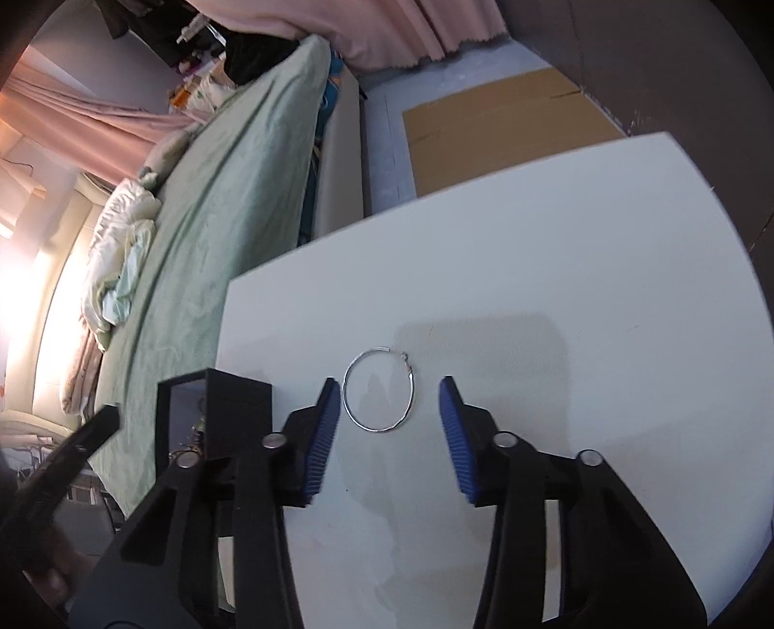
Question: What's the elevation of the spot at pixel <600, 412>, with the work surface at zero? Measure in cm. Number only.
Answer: 0.0

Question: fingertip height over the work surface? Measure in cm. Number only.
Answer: 3.8

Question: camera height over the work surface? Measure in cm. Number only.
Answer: 15.6

